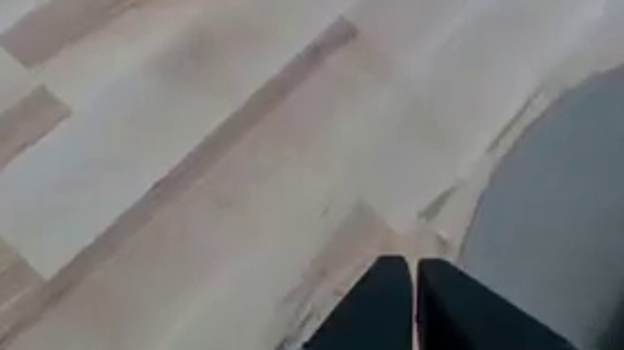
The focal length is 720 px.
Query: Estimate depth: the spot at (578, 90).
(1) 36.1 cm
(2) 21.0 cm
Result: 1
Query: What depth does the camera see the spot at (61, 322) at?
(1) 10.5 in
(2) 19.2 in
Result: 1
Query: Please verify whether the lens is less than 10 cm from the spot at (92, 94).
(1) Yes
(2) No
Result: 2
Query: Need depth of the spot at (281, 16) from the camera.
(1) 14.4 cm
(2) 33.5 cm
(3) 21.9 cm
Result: 2
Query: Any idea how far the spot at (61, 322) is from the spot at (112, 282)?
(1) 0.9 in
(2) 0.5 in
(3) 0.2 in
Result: 1
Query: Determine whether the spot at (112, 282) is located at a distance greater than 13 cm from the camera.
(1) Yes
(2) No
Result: 1
